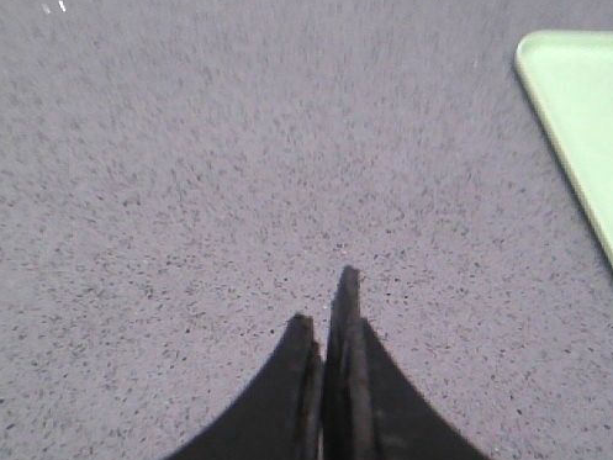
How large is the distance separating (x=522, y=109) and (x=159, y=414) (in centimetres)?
31.2

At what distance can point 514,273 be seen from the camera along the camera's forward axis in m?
0.329

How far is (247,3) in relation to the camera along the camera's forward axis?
1.576 ft

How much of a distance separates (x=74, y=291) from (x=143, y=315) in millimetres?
37

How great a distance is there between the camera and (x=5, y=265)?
12.30 inches

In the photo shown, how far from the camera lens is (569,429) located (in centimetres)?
27.5

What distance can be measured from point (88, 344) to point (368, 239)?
152 mm

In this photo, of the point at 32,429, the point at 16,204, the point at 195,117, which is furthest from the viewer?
the point at 195,117

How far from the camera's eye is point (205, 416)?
0.269 metres

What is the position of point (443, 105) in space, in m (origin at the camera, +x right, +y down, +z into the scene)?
(0.096, -0.087, 0.418)

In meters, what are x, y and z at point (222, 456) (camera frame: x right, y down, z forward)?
(-0.010, 0.026, 0.071)

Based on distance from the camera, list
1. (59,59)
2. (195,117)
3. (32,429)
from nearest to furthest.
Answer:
(32,429), (195,117), (59,59)

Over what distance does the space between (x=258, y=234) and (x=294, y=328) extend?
21.9 centimetres

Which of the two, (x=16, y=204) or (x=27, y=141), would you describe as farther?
(x=27, y=141)

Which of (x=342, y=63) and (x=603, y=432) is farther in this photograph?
(x=342, y=63)

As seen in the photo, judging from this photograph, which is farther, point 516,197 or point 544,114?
point 544,114

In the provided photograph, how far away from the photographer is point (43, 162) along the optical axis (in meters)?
0.359

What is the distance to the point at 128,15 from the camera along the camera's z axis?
45.8 cm

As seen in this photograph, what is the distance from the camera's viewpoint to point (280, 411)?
83 mm

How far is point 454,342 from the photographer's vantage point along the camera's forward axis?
0.299m

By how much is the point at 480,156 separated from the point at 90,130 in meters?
0.245

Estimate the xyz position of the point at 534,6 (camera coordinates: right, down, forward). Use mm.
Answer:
(195, -190, 509)

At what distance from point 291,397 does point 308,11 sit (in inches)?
17.27
